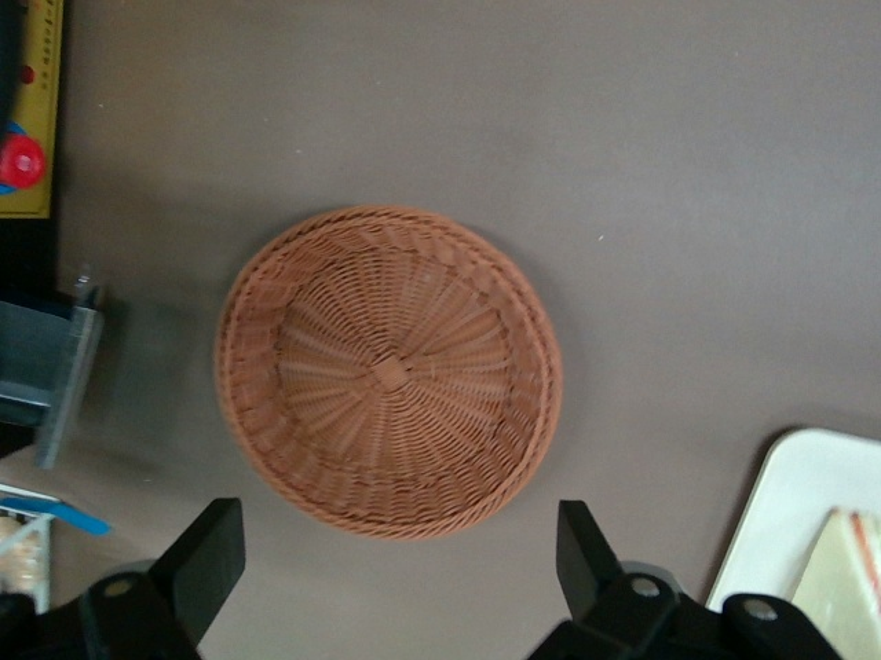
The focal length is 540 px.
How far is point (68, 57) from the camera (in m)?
0.459
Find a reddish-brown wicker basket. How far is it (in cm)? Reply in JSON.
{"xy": [390, 371], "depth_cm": 48.1}
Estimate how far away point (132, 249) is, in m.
0.497
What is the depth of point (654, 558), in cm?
51.5
